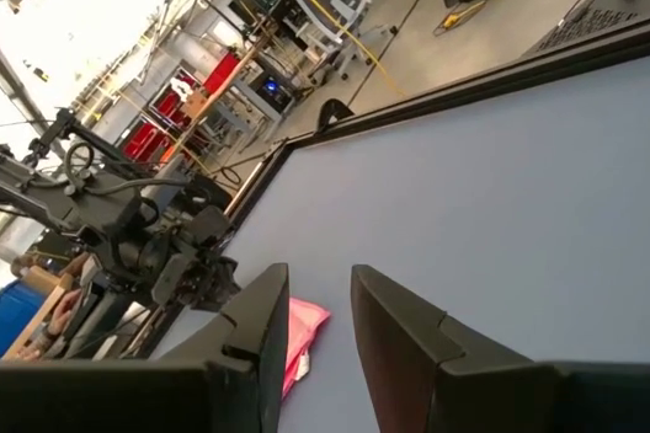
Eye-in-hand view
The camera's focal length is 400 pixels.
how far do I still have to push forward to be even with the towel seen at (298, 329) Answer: 207 mm
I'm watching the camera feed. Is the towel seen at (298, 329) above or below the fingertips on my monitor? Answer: below
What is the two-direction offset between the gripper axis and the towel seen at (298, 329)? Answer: 4 mm right, then 169 mm down
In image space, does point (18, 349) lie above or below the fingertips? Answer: below
